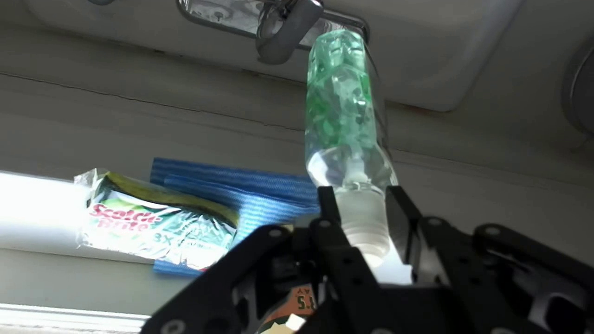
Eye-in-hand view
Q1. In a horizontally flipped copy of this photo, which side of the Scotch-Brite packet at column 153, row 223 would the bottle at column 347, row 160 be on: left or right?
A1. Left

Q2. In a coordinate system for this image where y increases upward, would the bottle at column 347, row 160 get a higher y value than the Scotch-Brite packet at column 153, row 223?
A2. Yes

Q3. With x set to the Scotch-Brite packet at column 153, row 223's center column, would img[:, :x] contain the white cap at column 362, row 204's center?
A3. No

